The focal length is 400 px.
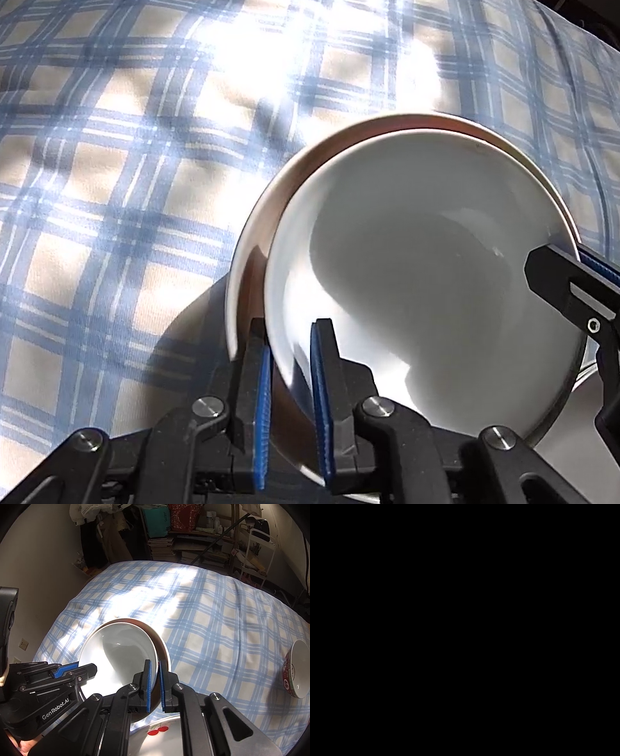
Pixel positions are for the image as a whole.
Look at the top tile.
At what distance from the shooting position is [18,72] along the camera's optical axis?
0.582ft

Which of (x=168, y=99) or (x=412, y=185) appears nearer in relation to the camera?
(x=412, y=185)

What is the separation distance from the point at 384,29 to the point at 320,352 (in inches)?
8.65

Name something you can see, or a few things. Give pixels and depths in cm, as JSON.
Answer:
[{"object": "white bowl", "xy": [418, 286], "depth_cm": 15.5}, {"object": "pink-brown plate", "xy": [248, 261], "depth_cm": 11.9}, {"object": "blue checked tablecloth", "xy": [73, 170], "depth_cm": 16.6}]

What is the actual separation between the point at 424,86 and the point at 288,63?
0.08 meters

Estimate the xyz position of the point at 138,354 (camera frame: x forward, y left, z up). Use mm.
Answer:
(150, 70, -43)

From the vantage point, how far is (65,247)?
0.16 metres

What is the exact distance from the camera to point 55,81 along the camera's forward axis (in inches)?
7.01

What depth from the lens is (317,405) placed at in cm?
8.8

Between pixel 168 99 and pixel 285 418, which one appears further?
pixel 168 99

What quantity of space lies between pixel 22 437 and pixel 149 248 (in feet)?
0.36

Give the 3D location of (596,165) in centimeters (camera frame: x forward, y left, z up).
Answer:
(23.3, -21.4, 6.0)

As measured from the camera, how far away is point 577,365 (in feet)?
0.39

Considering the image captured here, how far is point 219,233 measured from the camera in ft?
0.55

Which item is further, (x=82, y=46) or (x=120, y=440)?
(x=82, y=46)

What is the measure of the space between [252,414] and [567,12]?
5.130 feet

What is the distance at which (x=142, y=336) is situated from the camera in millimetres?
152

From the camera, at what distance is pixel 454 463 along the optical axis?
0.222 ft
